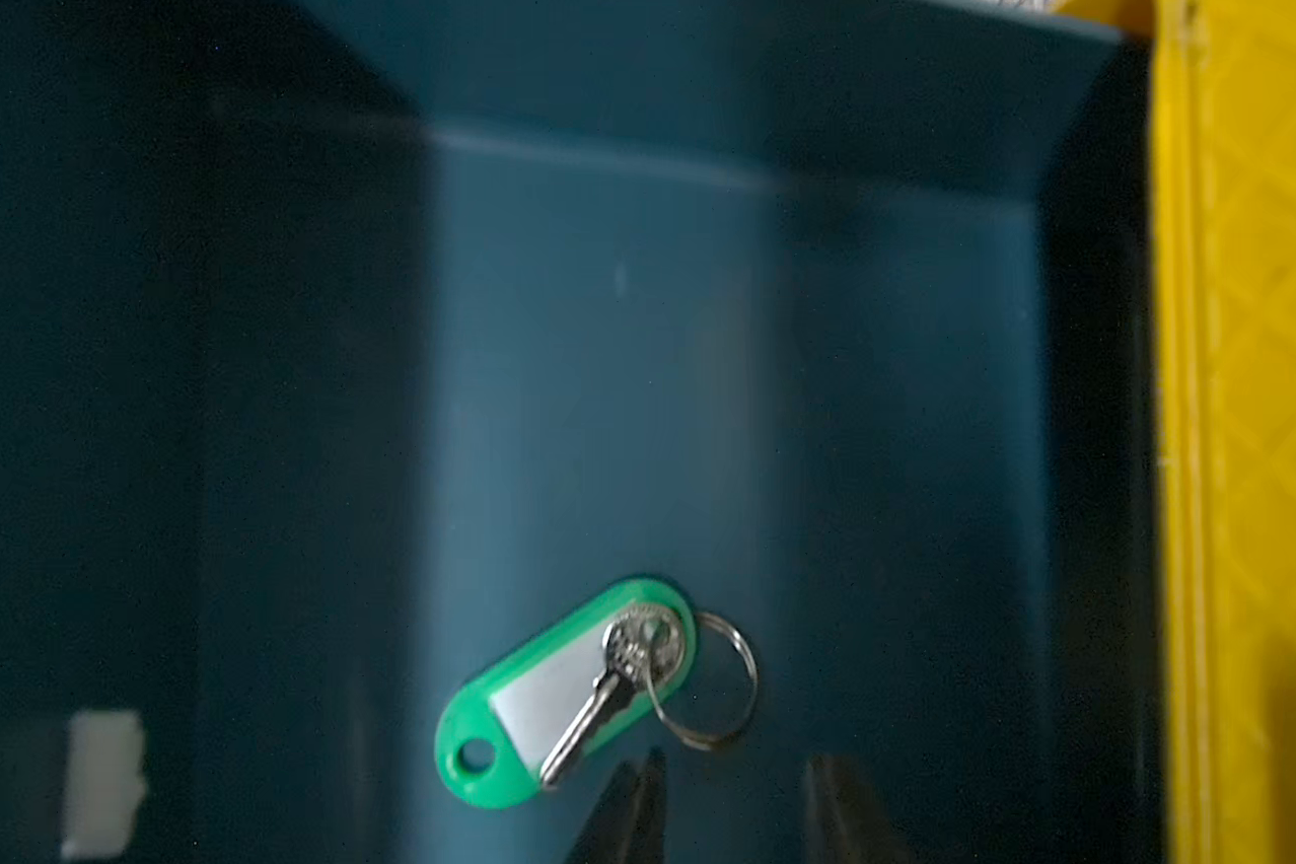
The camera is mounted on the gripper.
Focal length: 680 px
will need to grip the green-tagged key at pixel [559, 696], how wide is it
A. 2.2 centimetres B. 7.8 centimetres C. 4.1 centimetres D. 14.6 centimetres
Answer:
A. 2.2 centimetres
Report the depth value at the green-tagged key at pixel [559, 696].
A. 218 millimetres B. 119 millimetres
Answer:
B. 119 millimetres
